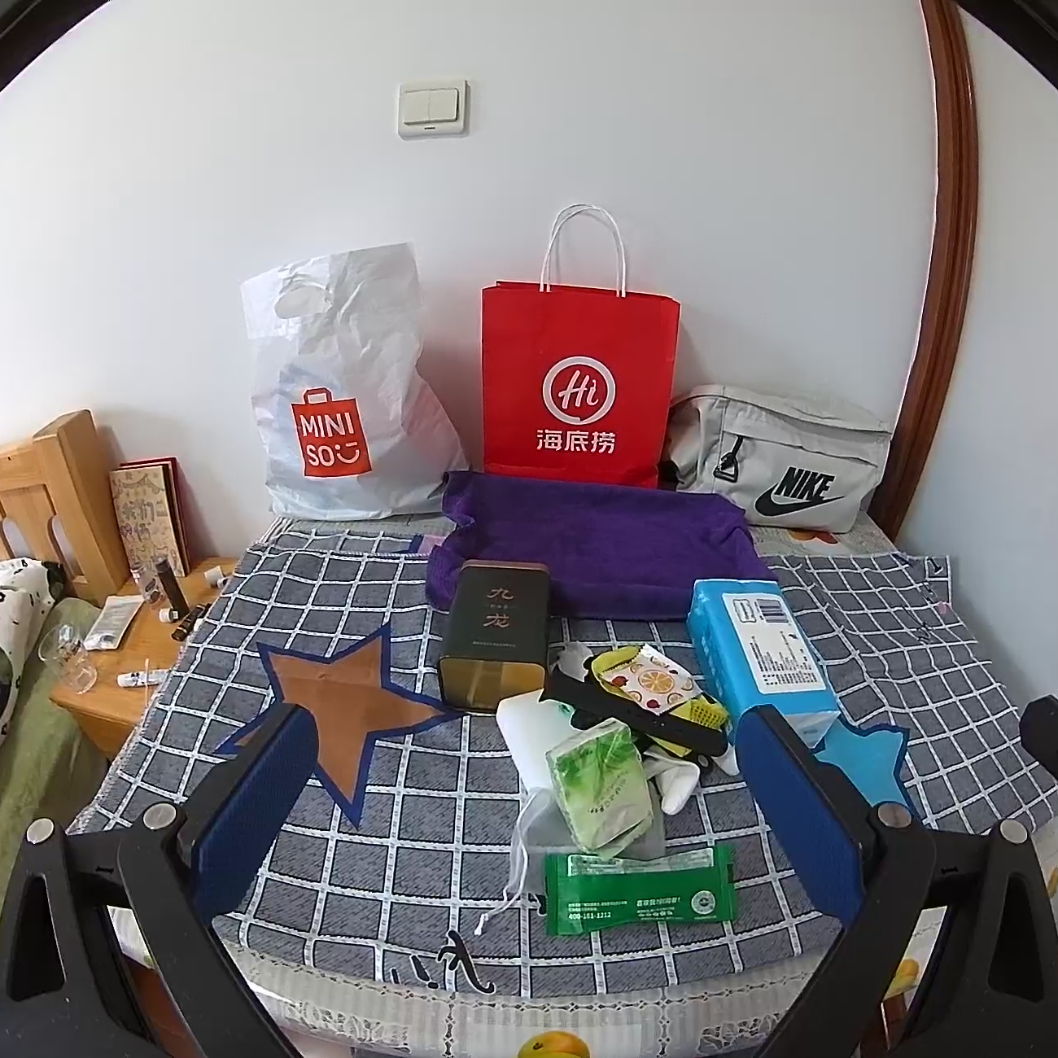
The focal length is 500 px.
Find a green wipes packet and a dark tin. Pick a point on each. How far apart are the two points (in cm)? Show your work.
Green wipes packet: at (639, 892), depth ~ 26.2 cm
Dark tin: at (496, 631), depth ~ 37.0 cm
Difference across the image ~ 18.1 cm
Depth difference = 37.0 - 26.2 = 10.8 cm
Distance = sqrt(difference across the image**2 + depth difference**2) = sqrt(18.1**2 + 10.8**2) = 21.1 cm
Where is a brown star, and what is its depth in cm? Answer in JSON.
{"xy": [342, 709], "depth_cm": 37.0}
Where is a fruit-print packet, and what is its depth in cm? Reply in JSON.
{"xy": [647, 676], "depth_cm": 36.1}
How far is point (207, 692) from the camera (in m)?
0.36
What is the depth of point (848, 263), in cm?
54.1
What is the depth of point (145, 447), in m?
0.69
